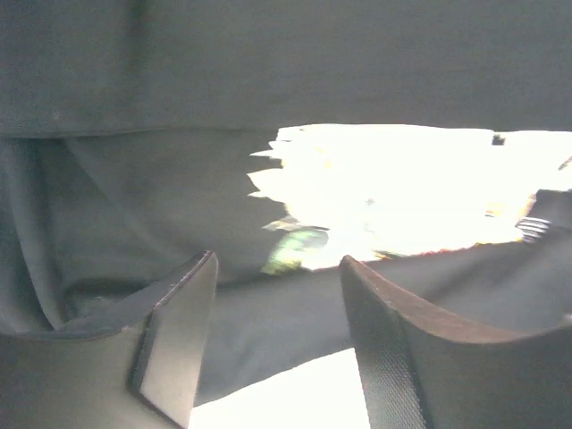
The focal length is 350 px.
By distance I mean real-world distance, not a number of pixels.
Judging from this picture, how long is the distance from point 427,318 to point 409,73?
150 millimetres

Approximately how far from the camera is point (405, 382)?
68 mm

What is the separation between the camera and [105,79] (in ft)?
0.494

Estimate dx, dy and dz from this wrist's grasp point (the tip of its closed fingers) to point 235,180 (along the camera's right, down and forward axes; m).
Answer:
(-0.022, -0.038, 0.037)

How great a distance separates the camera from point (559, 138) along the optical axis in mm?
233

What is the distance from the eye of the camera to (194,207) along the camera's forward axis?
0.186 m

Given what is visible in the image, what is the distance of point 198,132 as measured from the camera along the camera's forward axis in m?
0.171

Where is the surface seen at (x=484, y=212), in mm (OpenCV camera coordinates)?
(145, -4, 245)

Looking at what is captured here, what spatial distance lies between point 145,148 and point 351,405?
0.291 m

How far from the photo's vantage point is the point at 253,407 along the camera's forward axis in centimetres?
28.9

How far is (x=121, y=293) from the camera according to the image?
19.9 cm

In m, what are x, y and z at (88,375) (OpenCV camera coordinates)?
(-0.029, 0.024, 0.053)

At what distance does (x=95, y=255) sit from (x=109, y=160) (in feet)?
0.179

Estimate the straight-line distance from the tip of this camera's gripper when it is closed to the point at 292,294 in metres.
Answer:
0.088

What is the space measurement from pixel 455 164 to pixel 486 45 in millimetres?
68

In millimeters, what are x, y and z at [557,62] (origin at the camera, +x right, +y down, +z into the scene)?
(165, -92, 205)

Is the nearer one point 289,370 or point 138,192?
point 138,192

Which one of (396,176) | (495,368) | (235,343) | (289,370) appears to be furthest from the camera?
(289,370)

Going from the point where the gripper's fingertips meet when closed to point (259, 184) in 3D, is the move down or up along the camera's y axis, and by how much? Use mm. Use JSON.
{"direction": "up", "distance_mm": 36}

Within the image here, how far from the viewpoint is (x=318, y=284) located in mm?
234

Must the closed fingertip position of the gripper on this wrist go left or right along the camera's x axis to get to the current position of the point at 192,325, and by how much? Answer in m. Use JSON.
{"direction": "left", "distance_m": 0.025}

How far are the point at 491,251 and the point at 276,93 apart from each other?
209 millimetres

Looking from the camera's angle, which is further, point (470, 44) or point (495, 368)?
point (470, 44)

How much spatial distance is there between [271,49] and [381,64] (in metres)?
0.059

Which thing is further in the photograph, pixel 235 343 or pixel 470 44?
pixel 235 343

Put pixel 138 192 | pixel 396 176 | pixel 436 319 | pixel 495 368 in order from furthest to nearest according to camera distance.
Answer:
pixel 396 176, pixel 138 192, pixel 436 319, pixel 495 368

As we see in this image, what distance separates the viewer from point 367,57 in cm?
17.5
